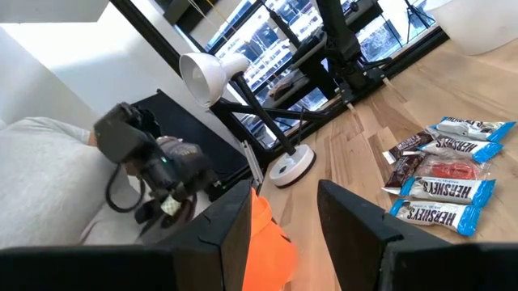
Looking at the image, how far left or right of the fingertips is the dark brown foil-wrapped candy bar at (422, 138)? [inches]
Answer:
The side-to-side move that centers the gripper on the dark brown foil-wrapped candy bar at (422, 138) is 8.5 in to the right.
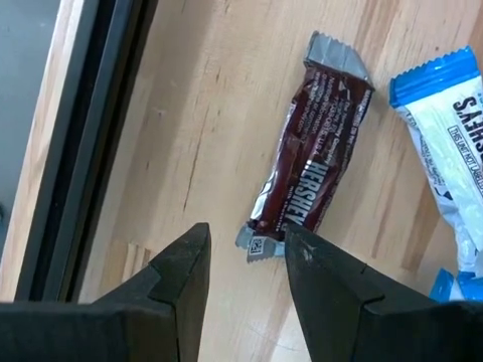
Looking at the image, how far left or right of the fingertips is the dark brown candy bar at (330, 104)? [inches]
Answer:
The side-to-side move that centers the gripper on the dark brown candy bar at (330, 104) is 1.2 in to the right.
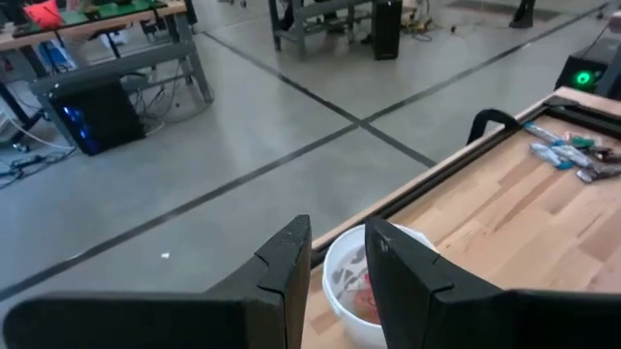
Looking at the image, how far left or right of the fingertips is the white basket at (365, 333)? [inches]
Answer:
The side-to-side move that centers the gripper on the white basket at (365, 333) is 2.0 in to the right.
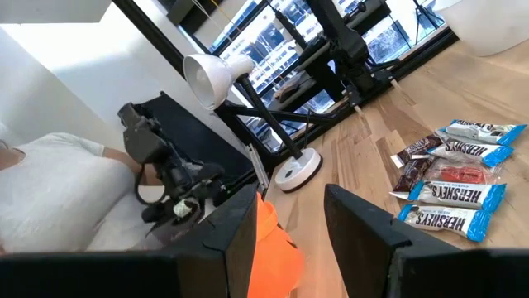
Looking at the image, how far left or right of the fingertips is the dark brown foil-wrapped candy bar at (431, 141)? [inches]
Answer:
The side-to-side move that centers the gripper on the dark brown foil-wrapped candy bar at (431, 141) is 8.5 in to the right.
